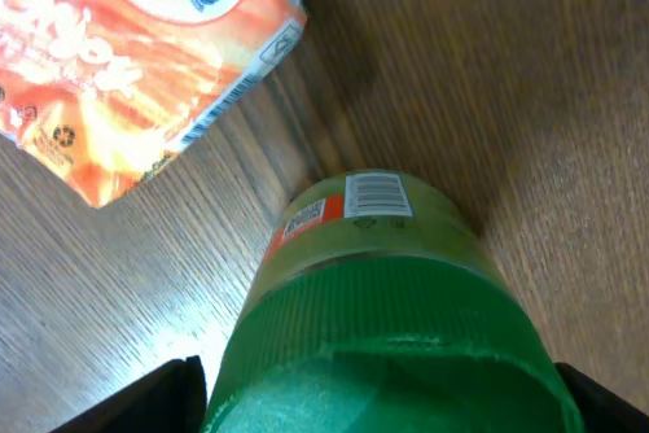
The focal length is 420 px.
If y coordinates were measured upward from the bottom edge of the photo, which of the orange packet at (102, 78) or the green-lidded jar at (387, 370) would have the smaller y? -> The green-lidded jar.
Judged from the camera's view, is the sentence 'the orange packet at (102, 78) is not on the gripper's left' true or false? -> False.
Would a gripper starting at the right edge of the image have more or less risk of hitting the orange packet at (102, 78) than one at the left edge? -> Less.
